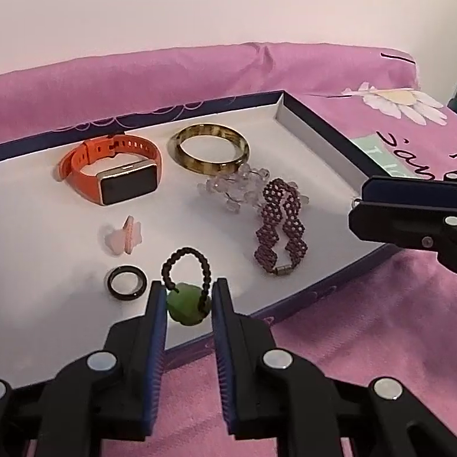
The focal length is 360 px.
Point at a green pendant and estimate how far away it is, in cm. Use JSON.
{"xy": [185, 309], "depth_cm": 12.2}
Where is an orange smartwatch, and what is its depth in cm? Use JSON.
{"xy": [129, 181], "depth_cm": 24.1}
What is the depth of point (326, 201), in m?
0.266
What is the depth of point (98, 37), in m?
0.328
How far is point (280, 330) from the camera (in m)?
0.186
